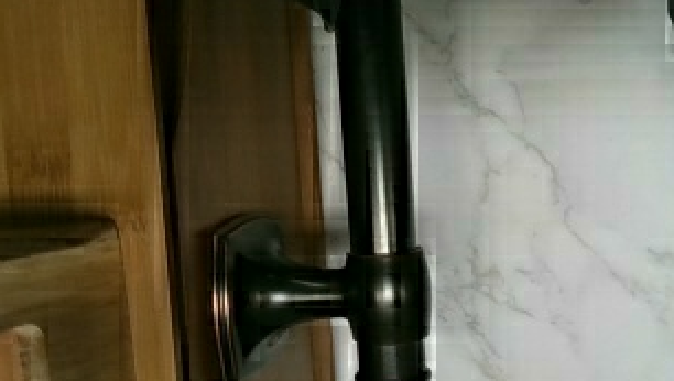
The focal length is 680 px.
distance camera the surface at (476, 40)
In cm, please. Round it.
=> It's roughly 27 cm from the lens.
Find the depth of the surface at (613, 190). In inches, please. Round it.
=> Roughly 10 in from the viewpoint.
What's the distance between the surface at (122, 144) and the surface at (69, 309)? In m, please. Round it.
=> About 0.04 m, straight-line.
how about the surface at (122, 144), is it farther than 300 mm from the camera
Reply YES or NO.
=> NO
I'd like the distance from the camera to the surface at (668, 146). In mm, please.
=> 253 mm from the camera.
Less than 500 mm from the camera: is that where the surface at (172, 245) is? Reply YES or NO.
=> YES
